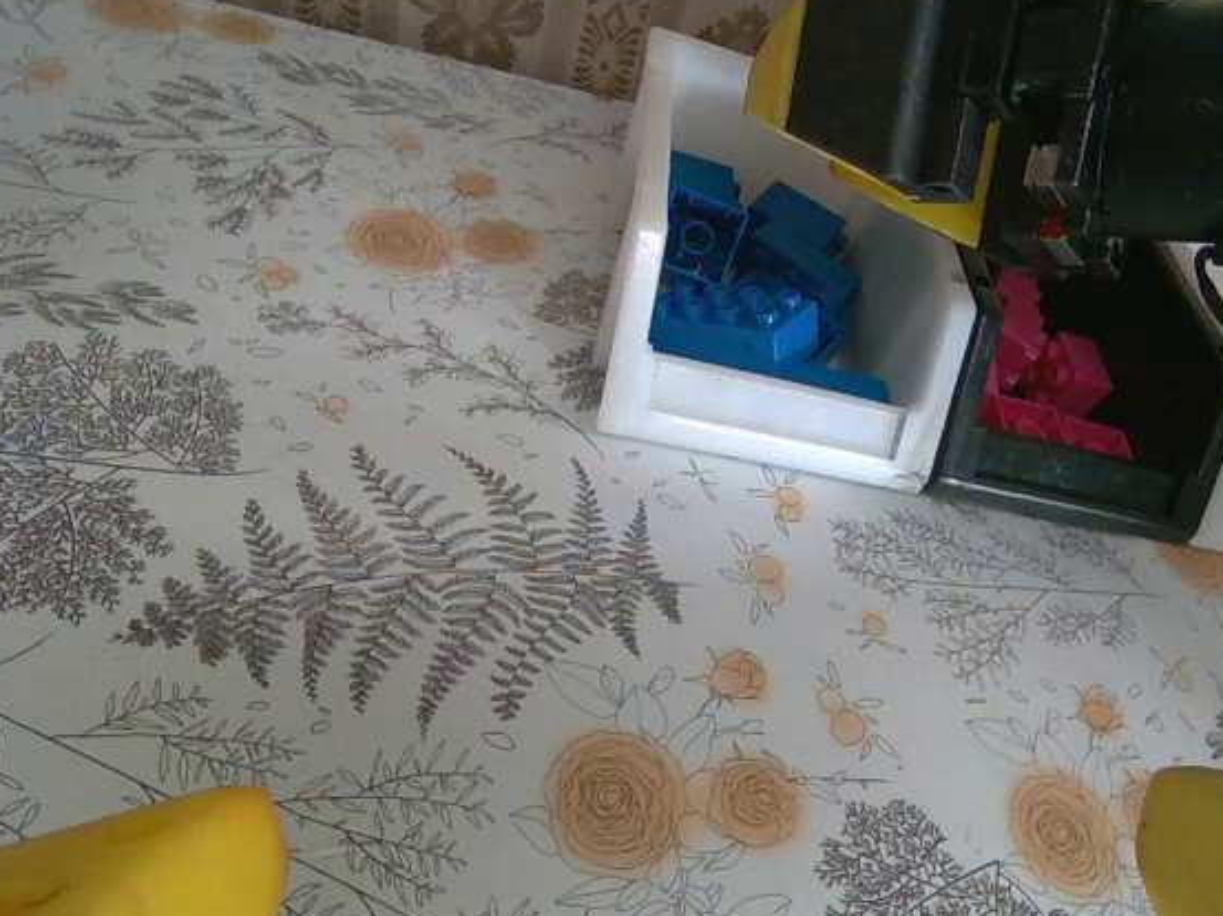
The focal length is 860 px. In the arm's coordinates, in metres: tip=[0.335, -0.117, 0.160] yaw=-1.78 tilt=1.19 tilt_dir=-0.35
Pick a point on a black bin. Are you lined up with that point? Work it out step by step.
Black bin: at (1062, 490)
Going straight down, the gripper lands: below the picture
Offset right in the picture ≈ 0.178 m
Offset up in the picture ≈ 0.181 m
Picture right, in the arm's axes = (cos(yaw), sin(yaw)) = (cos(-1.78), sin(-1.78)) = (-0.208, -0.978)
Picture up, in the arm's axes = (-sin(yaw), cos(yaw)) = (0.978, -0.208)
Move = offset right × picture right + offset up × picture up = 0.178 × (-0.208, -0.978) + 0.181 × (0.978, -0.208) = (0.140, -0.212) m
Goal = tip + move = (0.335, -0.117) + (0.140, -0.212) = (0.475, -0.329) m
Distance to move = √(0.140² + (-0.212)²) = 0.254 m
Lined up (within 0.02 m)? 0.254 ≥ 0.02, so no
